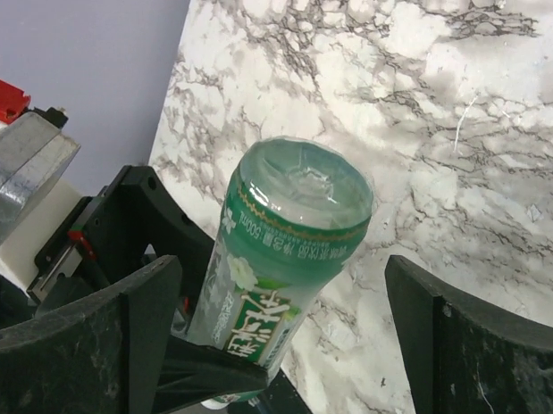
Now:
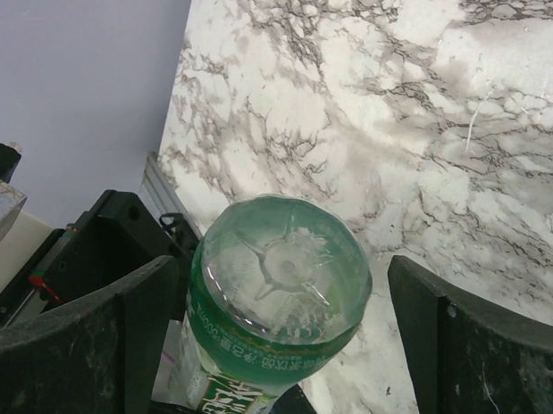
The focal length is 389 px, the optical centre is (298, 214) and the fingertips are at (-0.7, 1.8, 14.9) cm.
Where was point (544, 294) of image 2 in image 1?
[528, 279]
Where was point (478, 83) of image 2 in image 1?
[464, 91]
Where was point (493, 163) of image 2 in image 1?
[479, 162]
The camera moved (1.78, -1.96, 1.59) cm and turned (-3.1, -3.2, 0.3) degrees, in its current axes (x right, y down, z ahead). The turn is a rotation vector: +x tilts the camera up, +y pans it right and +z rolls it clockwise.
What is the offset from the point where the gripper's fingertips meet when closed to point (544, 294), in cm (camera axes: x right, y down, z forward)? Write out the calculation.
Match in image 1: (528, 279)
Lens distortion: small
Without the rotation = (528, 279) rotated by (3.1, 3.2, -0.3) degrees = (557, 258)
Shift in y = 258 − 294 = -36 px
Pixels from centre = 258 − 214 = 44 px
Depth = (focal length × move down − pixels from centre × move ahead) / shift = (389 × (-1.96) − 44 × 1.59) / (-36) = (-762.44 − 69.96) / (-36) = -832.4 / (-36) = 23.1 cm
Right of the camera ≈ 14.8 cm
Down from the camera ≈ 4.9 cm
From the fingertips = (right, down, depth) − fingertips = (14.8, 4.9, 23.1) − (-0.7, 1.8, 14.9) = (15.5, 3.1, 8.2) cm
Between the fingers? no
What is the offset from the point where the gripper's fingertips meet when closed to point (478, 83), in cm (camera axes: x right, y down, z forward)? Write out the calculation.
Match in image 1: (464, 91)
Lens distortion: small
Without the rotation = (464, 91) rotated by (3.1, 3.2, -0.3) degrees = (493, 63)
Shift in y = 63 − 83 = -20 px
Pixels from centre = 63 − 214 = -151 px
Depth = (focal length × move down − pixels from centre × move ahead) / shift = (389 × (-1.96) − (-151) × 1.59) / (-20) = (-762.44 − (-240.09)) / (-20) = -522.35 / (-20) = 26.1 cm
Right of the camera ≈ 12.2 cm
Down from the camera ≈ -8.9 cm
From the fingertips = (right, down, depth) − fingertips = (12.2, -8.9, 26.1) − (-0.7, 1.8, 14.9) = (12.9, -10.7, 11.2) cm
Between the fingers? no
